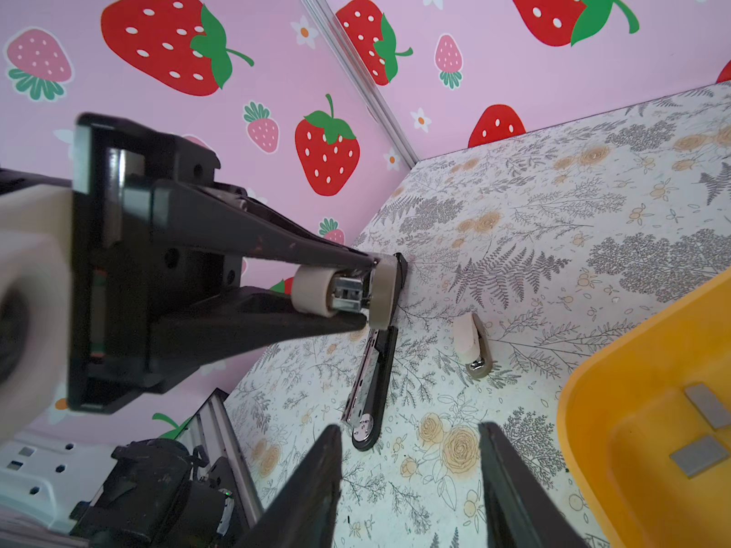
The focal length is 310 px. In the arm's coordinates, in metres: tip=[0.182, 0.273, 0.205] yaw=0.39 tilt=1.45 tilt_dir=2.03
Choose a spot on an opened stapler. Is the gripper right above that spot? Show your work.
Opened stapler: at (375, 379)
Going straight down, the gripper lands: below the image
Offset right in the image ≈ -0.167 m
Offset up in the image ≈ 0.202 m
Image right, in the arm's axes = (cos(yaw), sin(yaw)) = (cos(0.39), sin(0.39)) = (0.925, 0.380)
Image up, in the arm's axes = (-sin(yaw), cos(yaw)) = (-0.380, 0.925)
Move = offset right * image right + offset up * image up = -0.167 * (0.925, 0.380) + 0.202 * (-0.380, 0.925) = (-0.231, 0.123) m
Goal = tip + move = (0.182, 0.273) + (-0.231, 0.123) = (-0.049, 0.396) m
Length of the move = sqrt((-0.231)^2 + 0.123^2) = 0.262 m
Lined up (within 0.02 m)? 0.262 >= 0.02, so no
